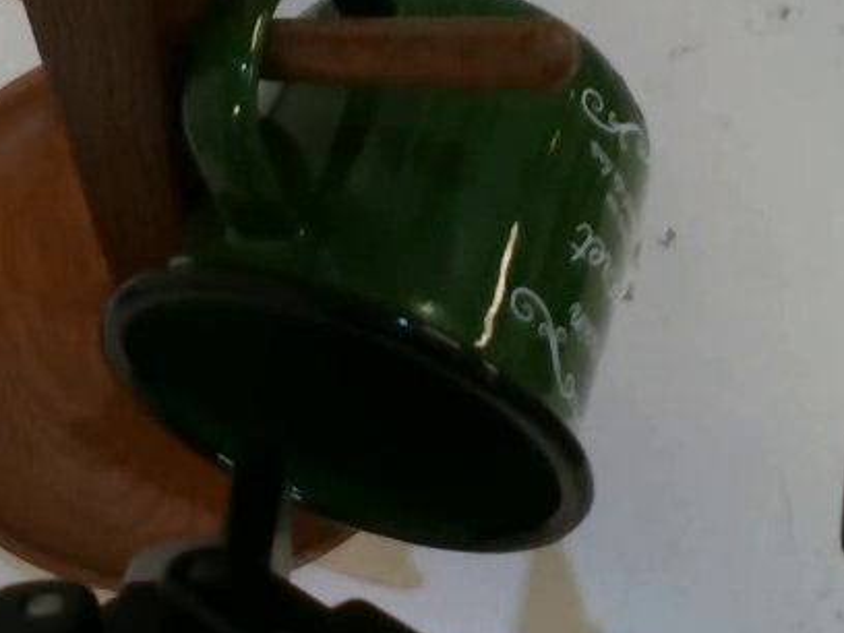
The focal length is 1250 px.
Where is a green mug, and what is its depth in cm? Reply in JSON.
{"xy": [379, 311], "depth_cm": 18.7}
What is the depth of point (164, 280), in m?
0.202
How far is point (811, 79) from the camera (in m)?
0.363
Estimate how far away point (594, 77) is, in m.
0.220
